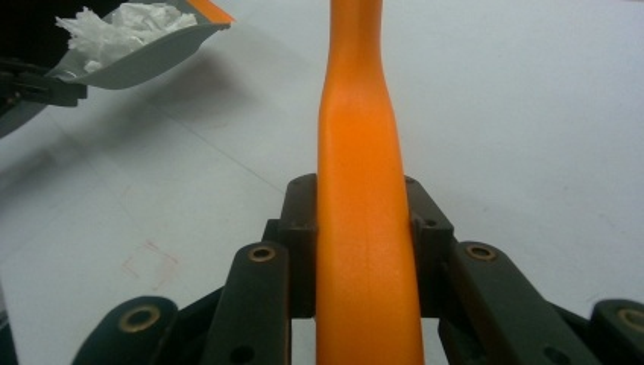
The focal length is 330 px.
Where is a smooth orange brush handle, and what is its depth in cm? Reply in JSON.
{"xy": [368, 321], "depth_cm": 6.8}
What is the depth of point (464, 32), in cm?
30.4
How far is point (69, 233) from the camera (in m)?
0.284
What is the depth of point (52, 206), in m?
0.315
